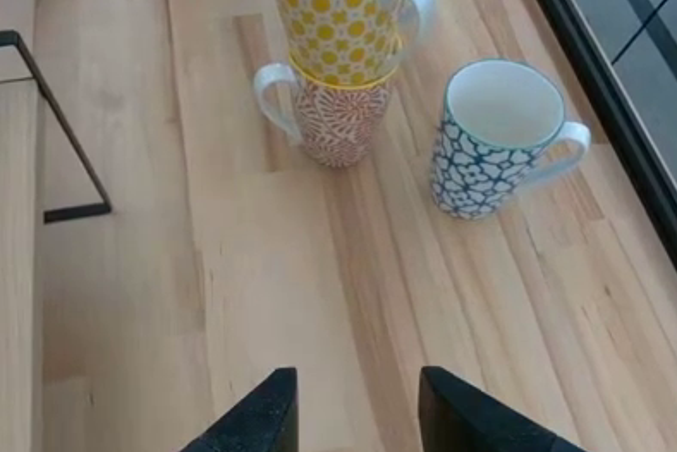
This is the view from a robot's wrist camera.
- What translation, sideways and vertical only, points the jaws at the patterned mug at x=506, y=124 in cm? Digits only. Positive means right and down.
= [13.2, -2.8]
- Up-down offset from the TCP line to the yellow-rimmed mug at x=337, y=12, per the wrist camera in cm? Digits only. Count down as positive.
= -9.8
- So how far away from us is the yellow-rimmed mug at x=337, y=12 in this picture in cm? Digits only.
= 34.8
